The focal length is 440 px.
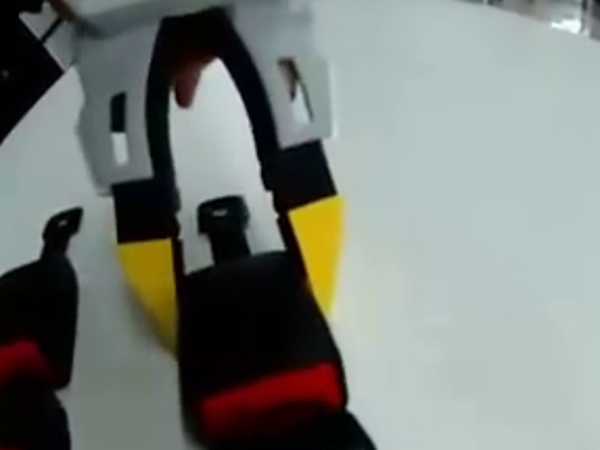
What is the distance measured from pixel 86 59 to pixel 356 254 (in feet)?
0.486

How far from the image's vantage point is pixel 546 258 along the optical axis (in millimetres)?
202

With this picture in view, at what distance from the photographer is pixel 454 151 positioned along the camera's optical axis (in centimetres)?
30.4

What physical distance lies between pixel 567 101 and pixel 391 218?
33.1 cm

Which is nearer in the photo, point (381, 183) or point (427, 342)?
point (427, 342)

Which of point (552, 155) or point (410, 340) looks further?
point (552, 155)

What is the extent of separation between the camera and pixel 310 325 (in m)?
0.136

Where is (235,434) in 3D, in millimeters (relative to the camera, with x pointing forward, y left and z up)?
(116, 19, -60)

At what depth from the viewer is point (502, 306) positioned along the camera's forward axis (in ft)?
0.582

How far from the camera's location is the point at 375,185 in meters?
0.268

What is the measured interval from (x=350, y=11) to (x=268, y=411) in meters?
1.023

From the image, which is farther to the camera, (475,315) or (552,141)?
(552,141)

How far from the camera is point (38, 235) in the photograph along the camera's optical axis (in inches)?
10.30

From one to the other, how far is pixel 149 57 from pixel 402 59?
45.8 cm

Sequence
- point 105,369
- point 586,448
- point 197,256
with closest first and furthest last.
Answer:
1. point 586,448
2. point 105,369
3. point 197,256

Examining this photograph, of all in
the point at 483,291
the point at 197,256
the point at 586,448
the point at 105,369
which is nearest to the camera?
the point at 586,448

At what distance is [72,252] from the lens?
0.786ft

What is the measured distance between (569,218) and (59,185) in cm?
36.7

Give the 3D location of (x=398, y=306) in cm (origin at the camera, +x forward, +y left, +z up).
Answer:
(18.2, -4.2, -3.4)

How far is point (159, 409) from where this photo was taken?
0.148 m

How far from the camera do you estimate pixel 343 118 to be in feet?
1.195

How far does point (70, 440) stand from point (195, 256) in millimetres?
112

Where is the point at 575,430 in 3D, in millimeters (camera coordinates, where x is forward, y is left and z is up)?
(124, -100, -69)
